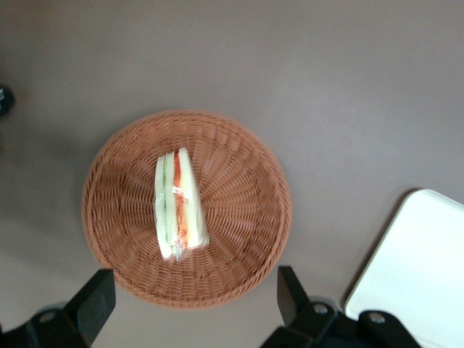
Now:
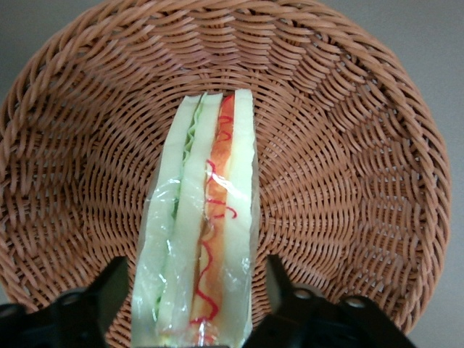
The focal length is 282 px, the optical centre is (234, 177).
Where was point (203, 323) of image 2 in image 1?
[183, 238]
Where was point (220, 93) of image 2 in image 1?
[173, 151]
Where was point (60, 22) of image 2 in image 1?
[92, 136]
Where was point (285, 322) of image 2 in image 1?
on the gripper
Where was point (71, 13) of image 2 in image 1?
[96, 131]
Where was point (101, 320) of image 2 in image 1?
on the gripper
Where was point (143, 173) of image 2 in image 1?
[148, 196]
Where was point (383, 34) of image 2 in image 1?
[241, 102]
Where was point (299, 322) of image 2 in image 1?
on the gripper
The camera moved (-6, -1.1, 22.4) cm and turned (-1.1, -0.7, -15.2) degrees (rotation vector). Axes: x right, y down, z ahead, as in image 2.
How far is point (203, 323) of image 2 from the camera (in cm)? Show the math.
Match in image 1: (183, 238)
Lens distortion: small
Without the rotation = (183, 238) rotated by (1.1, 0.7, 15.2) degrees = (173, 217)
Shift in y = 217 − 323 = -106 px
Pixels from centre = 217 − 177 = 40 px
Depth = (focal length × move down − pixels from centre × move ahead) / shift = (282 × (-1.1) − 40 × 22.4) / (-106) = (-310.2 − 896) / (-106) = -1206.2 / (-106) = 11.4 cm
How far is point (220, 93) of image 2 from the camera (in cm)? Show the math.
Match in image 1: (173, 151)
Lens distortion: small
Without the rotation = (173, 151) rotated by (1.1, 0.7, 15.2) degrees = (186, 131)
Shift in y = 131 − 93 = 38 px
Pixels from centre = 131 − 177 = -46 px
Depth = (focal length × move down − pixels from centre × move ahead) / shift = (282 × (-1.1) − (-46) × 22.4) / 38 = (-310.2 − (-1030.4)) / 38 = 720.2 / 38 = 19.0 cm
